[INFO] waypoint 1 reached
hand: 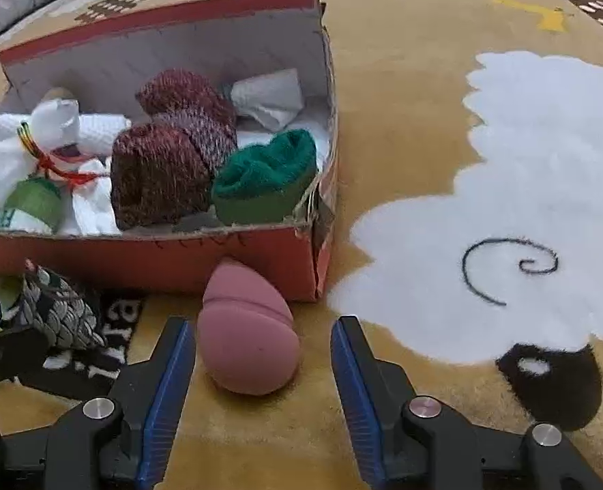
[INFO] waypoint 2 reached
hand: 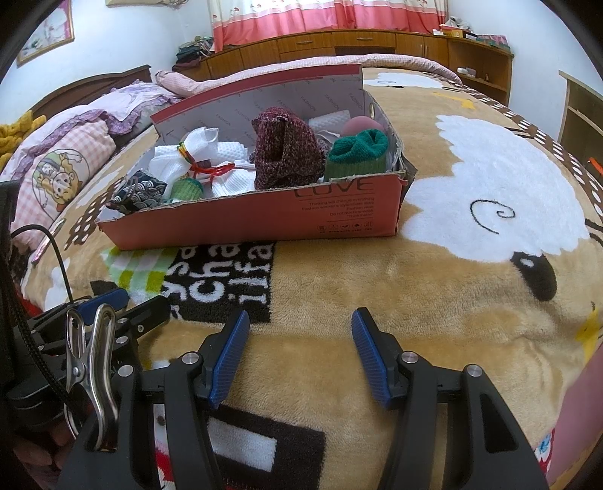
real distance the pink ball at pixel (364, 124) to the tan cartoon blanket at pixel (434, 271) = 5 inches
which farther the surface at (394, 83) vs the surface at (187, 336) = the surface at (394, 83)
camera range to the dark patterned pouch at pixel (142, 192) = 6 inches
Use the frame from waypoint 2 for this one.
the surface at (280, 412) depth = 4 inches
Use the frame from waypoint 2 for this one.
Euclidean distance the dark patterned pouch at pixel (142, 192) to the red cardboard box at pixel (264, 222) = 4 inches
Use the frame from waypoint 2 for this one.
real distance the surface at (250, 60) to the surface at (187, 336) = 99 inches
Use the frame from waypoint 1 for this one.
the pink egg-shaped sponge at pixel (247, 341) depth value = 6 inches
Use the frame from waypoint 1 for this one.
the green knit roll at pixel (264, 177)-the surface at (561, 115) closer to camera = the green knit roll at pixel (264, 177)
